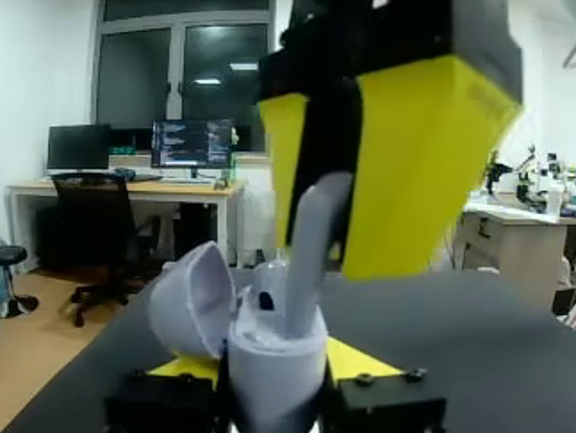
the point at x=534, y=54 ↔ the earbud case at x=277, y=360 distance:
3405 mm.
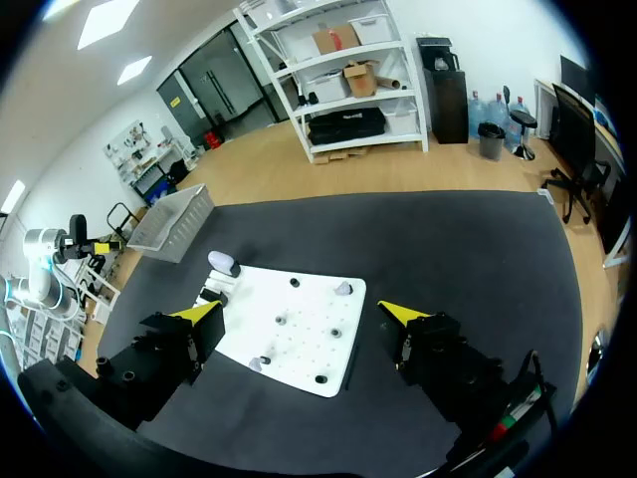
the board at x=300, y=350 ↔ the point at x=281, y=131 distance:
3475 mm.
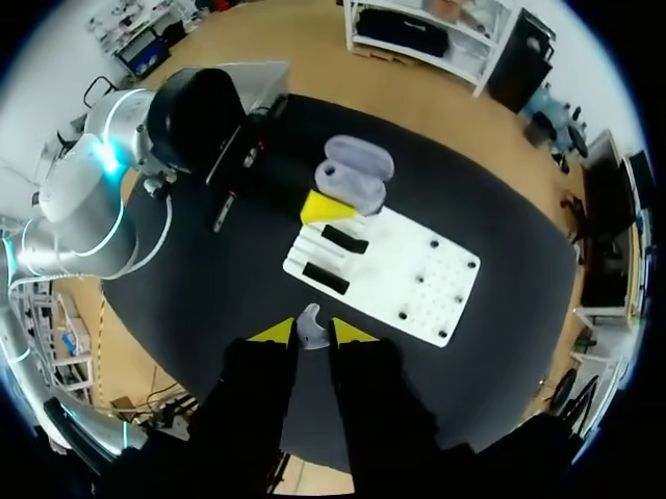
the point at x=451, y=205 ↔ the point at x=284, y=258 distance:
299 mm.
